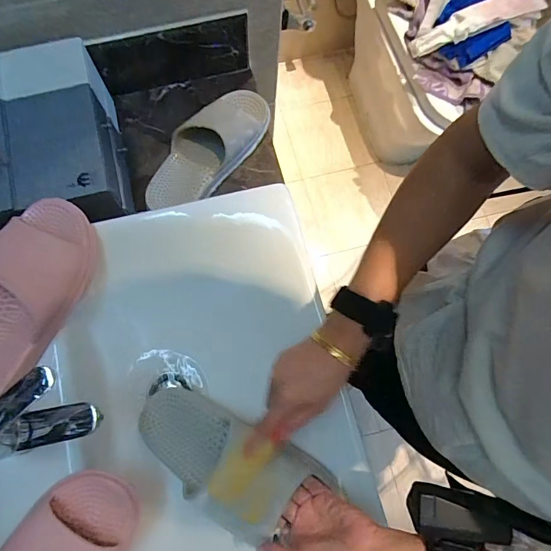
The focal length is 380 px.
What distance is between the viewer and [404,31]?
1.05 meters

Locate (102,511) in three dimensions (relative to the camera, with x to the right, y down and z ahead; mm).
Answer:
(-180, 246, 382)

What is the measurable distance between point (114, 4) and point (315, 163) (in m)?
1.00

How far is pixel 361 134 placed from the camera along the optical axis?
1.49 m

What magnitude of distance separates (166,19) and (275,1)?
182 mm

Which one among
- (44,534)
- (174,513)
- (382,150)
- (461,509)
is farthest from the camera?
(382,150)

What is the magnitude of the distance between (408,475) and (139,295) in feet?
3.61

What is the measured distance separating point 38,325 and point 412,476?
1.20 metres

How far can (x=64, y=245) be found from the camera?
44.0 cm

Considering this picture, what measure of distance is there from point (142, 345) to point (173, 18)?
50.5 centimetres

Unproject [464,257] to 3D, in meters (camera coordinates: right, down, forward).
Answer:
(0.198, -0.018, 0.411)

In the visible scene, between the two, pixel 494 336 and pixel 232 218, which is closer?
pixel 494 336

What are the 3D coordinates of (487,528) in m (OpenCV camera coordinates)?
(0.161, 0.194, 0.293)

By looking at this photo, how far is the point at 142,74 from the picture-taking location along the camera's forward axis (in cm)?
66.4

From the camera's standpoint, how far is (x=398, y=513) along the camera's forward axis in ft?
3.76

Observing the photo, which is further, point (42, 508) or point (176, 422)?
point (176, 422)

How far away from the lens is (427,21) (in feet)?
3.15

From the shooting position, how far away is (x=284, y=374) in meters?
0.36

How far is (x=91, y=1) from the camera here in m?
0.54

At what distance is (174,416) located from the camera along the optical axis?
18.82 inches

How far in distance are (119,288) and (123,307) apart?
0.03 m

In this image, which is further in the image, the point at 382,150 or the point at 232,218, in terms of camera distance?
the point at 382,150

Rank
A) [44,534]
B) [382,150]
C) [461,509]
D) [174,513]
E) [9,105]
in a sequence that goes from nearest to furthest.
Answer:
[461,509], [44,534], [174,513], [9,105], [382,150]
